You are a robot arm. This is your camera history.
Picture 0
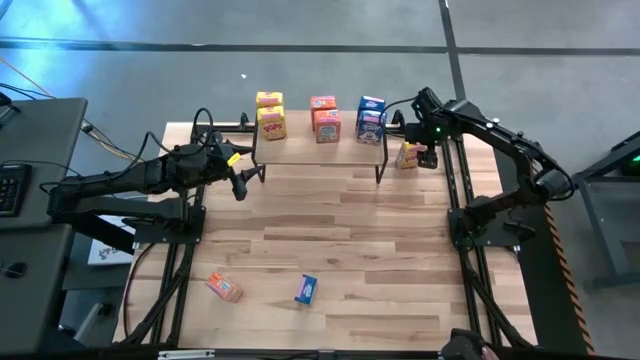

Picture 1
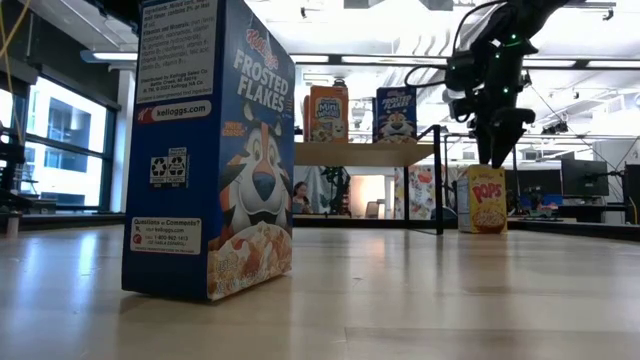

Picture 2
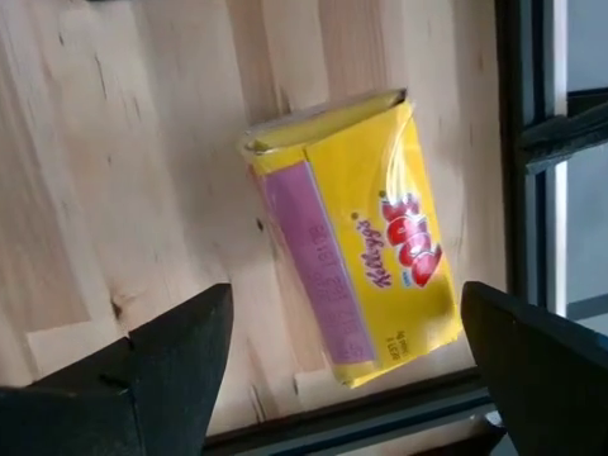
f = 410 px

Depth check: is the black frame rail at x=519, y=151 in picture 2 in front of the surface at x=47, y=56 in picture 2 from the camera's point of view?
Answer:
No
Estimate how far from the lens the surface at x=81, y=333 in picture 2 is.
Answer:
Roughly 221 mm
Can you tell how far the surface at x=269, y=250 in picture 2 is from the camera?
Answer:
Roughly 228 mm
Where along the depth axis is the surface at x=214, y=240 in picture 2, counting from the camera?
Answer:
Roughly 222 mm
